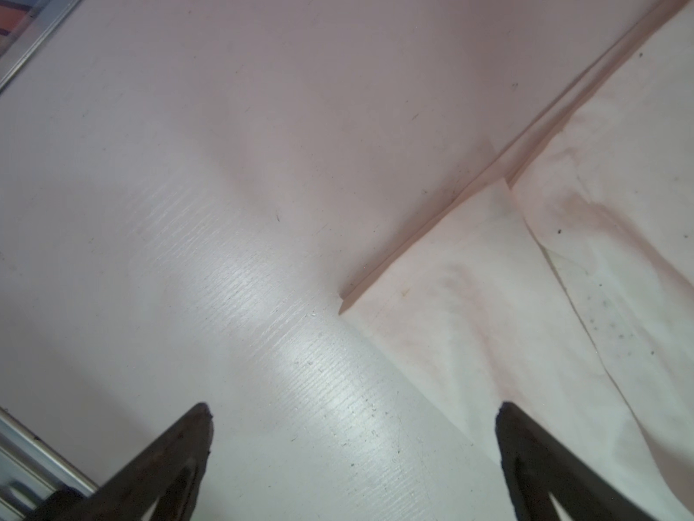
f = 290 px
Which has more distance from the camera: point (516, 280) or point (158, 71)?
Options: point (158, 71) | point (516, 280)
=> point (516, 280)
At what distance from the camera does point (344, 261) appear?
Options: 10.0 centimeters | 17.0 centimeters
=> 17.0 centimeters
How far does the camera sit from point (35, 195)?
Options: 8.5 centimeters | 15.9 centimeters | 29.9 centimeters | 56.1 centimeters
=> 15.9 centimeters
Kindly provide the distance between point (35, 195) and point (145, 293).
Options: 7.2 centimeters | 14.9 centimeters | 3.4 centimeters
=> 7.2 centimeters
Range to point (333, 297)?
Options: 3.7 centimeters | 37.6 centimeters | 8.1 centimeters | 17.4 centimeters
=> 17.4 centimeters
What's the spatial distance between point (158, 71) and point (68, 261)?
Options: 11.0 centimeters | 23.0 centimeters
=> 11.0 centimeters
